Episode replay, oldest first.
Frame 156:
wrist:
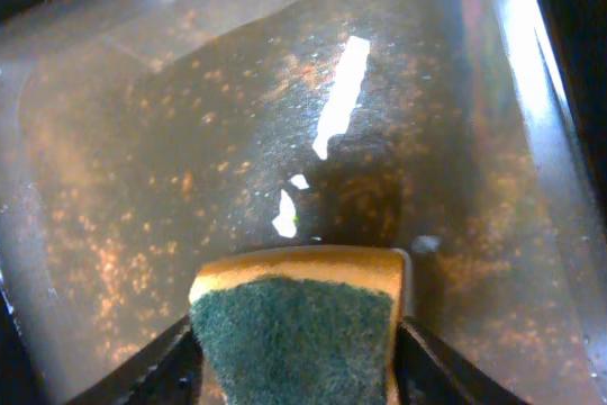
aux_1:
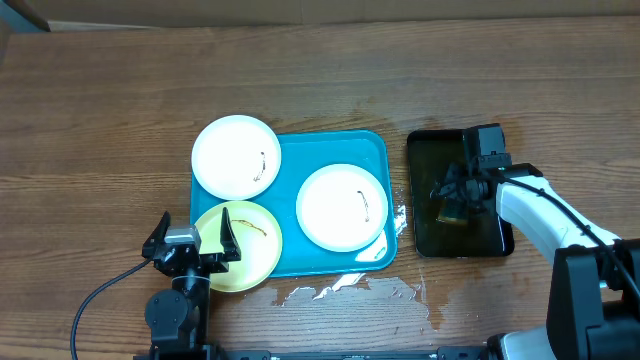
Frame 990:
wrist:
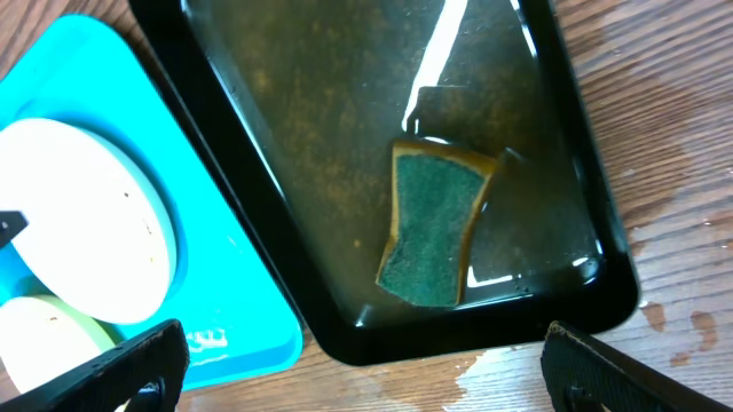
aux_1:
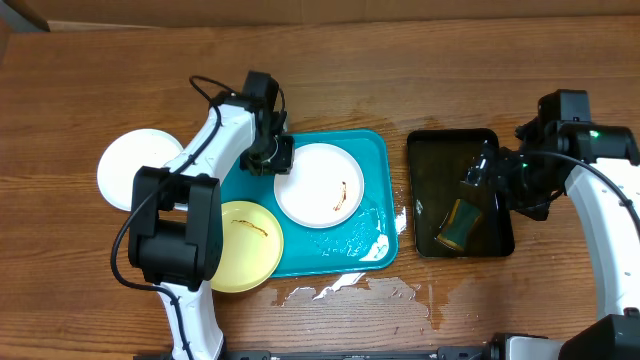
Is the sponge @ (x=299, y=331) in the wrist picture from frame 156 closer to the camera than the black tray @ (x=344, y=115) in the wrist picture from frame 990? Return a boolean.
True
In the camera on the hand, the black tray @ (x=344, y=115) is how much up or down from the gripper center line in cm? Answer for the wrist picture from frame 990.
3 up
